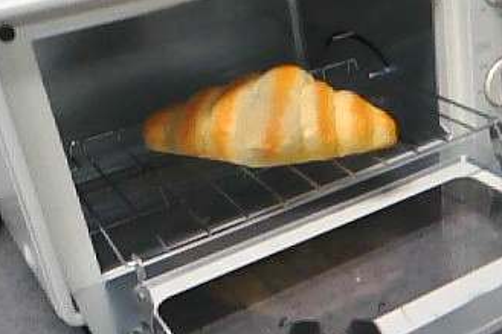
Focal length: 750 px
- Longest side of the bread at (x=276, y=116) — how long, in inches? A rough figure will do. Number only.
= 6
